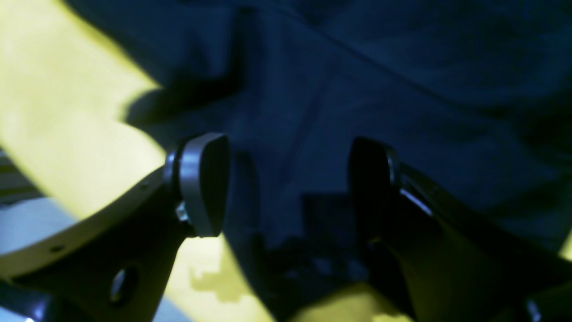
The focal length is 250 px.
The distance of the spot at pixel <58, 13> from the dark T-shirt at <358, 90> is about 224 millimeters.
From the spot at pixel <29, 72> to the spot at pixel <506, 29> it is 341 millimeters.
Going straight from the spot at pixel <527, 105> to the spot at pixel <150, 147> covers 265 millimeters.
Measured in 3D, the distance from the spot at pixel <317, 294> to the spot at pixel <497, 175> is 146 millimeters.
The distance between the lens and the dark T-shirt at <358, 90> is 166 millimeters.
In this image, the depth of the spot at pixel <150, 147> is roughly 186 millimeters.
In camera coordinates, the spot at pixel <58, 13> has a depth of 176 millimeters.
